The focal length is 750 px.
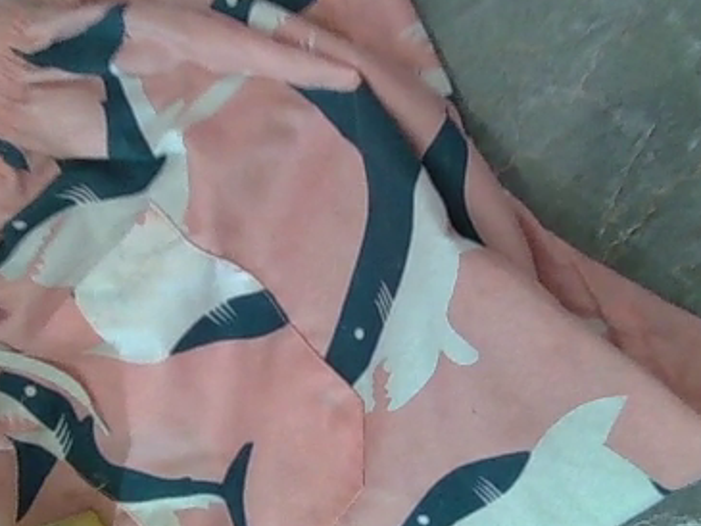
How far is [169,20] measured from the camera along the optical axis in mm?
235

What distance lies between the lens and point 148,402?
0.894 feet

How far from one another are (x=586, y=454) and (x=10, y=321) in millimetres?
205

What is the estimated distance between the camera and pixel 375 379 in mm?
243

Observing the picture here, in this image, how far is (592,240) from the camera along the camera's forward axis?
0.766 ft

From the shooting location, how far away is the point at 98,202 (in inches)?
10.18

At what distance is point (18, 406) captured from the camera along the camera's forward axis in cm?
28.2

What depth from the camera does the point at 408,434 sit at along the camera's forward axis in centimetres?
23.8

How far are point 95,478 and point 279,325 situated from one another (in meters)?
0.10

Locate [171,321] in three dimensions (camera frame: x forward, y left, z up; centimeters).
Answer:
(26.2, 6.3, -2.0)

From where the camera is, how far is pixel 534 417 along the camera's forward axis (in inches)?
8.42

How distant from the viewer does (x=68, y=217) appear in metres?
0.26

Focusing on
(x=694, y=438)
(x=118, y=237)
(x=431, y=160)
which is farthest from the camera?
(x=118, y=237)

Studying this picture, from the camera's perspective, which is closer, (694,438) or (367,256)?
(694,438)

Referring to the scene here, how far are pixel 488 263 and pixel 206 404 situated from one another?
118 millimetres

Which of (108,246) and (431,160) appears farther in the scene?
(108,246)

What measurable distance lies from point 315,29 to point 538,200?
0.09 m

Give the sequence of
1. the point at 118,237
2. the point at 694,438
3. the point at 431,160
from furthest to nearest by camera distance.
the point at 118,237, the point at 431,160, the point at 694,438

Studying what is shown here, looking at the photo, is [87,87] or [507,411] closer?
[507,411]

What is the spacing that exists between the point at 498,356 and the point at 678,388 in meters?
0.05

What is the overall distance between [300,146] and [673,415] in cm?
13.4

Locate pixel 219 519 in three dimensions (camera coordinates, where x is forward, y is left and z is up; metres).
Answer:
(0.273, 0.048, -0.094)

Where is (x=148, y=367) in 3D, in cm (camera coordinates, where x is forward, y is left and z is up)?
(26.9, 7.3, -3.8)
